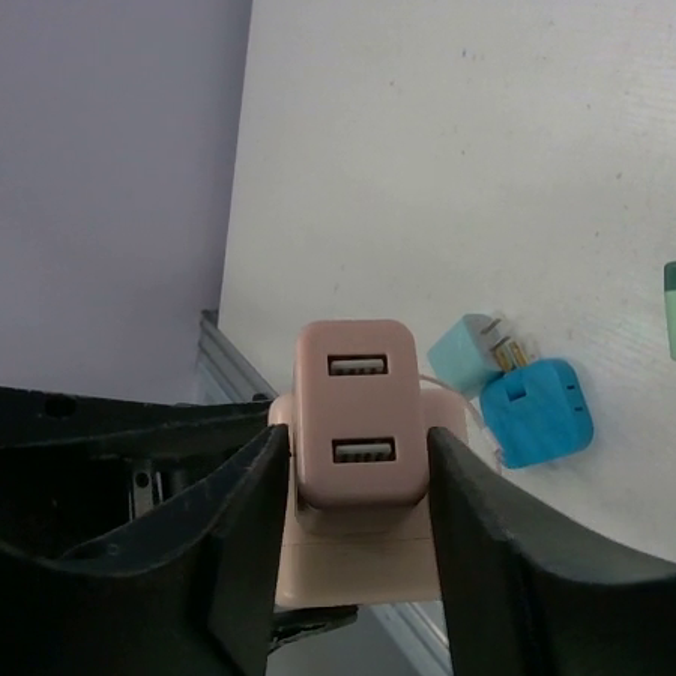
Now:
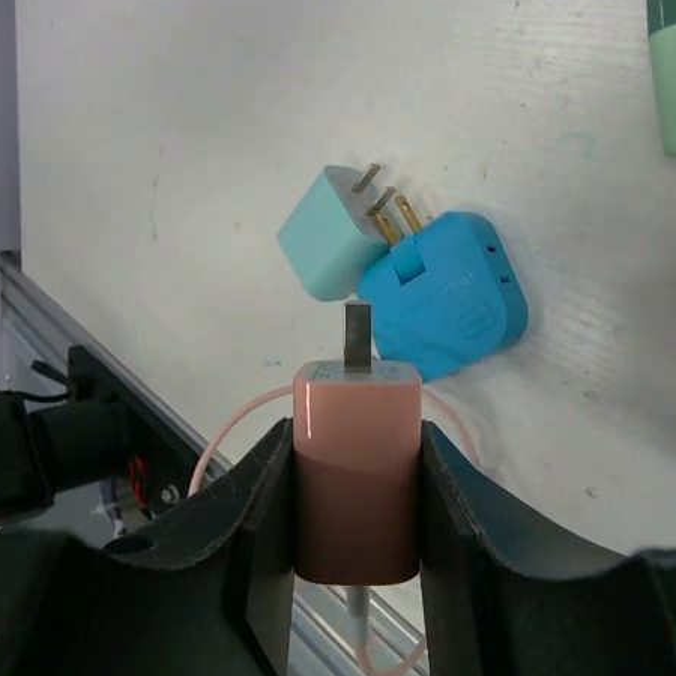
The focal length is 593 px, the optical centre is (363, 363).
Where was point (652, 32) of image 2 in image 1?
[666, 290]
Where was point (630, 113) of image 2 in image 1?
[662, 318]
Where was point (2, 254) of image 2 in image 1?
[203, 312]
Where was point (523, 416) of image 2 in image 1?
[586, 499]
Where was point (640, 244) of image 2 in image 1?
[665, 400]
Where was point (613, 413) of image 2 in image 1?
[644, 506]
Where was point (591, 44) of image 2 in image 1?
[640, 271]
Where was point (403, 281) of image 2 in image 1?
[511, 399]
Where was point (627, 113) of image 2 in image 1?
[660, 318]
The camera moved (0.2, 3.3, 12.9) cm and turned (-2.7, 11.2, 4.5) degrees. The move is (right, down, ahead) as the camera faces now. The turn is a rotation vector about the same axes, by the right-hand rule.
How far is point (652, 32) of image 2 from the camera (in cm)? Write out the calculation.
Match in image 1: (666, 290)
Lens distortion: small
Without the rotation = (666, 290) rotated by (2.7, -11.2, -4.5) degrees = (526, 250)
Disparity in y = 250 − 32 = 218 px
Pixels from centre = 250 − 363 = -113 px
Depth = (focal length × move down − pixels from centre × move ahead) ÷ disparity = (593 × 3.3 − (-113) × 12.9) ÷ 218 = (1956.9 − (-1457.7)) ÷ 218 = 3414.6 ÷ 218 = 15.7 cm
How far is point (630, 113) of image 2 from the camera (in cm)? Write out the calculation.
Match in image 1: (662, 318)
Lens distortion: small
Without the rotation = (662, 318) rotated by (2.7, -11.2, -4.5) degrees = (524, 277)
Disparity in y = 277 − 113 = 164 px
Pixels from centre = 277 − 363 = -86 px
Depth = (focal length × move down − pixels from centre × move ahead) ÷ disparity = (593 × 3.3 − (-86) × 12.9) ÷ 164 = (1956.9 − (-1109.4)) ÷ 164 = 3066.3 ÷ 164 = 18.7 cm
